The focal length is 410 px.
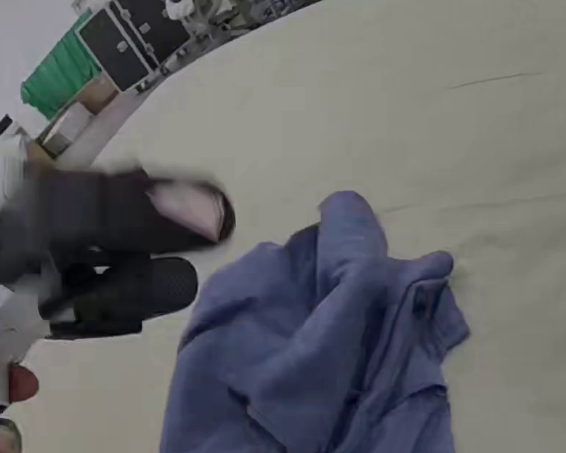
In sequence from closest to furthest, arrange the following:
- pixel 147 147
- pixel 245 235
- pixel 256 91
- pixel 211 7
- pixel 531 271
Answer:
pixel 531 271
pixel 245 235
pixel 256 91
pixel 147 147
pixel 211 7

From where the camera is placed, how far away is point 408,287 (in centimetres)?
27.3

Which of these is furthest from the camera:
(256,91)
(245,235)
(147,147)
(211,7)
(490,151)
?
(211,7)

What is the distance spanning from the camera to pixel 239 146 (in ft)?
2.227

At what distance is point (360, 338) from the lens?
25.8cm

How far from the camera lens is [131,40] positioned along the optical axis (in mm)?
4898

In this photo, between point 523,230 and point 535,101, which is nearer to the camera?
point 523,230

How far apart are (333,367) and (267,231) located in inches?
9.29

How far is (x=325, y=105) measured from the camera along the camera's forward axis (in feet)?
2.010

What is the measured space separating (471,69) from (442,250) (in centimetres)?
31.0

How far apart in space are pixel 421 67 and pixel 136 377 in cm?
53.7

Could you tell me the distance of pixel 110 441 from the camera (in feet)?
1.330

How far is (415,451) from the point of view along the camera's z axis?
0.214 meters

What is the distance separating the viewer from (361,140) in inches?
19.26

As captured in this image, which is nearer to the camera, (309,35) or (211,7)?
(309,35)

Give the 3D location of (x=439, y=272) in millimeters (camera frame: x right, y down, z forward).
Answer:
(110, 31, 277)

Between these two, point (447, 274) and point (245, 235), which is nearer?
point (447, 274)

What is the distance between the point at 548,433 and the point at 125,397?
427mm

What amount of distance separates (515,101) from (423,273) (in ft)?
0.849

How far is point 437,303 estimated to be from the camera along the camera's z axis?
10.66 inches

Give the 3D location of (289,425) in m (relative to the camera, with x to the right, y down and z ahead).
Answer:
(-0.002, 0.119, 0.238)

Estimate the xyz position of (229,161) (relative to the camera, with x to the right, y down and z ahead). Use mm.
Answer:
(-86, -102, 658)

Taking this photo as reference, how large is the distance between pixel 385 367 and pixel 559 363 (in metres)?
0.113
